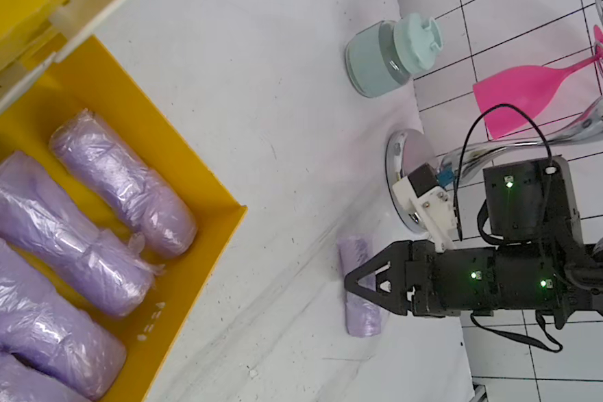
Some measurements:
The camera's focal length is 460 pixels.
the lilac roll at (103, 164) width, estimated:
3.5 cm
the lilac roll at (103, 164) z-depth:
29.5 cm
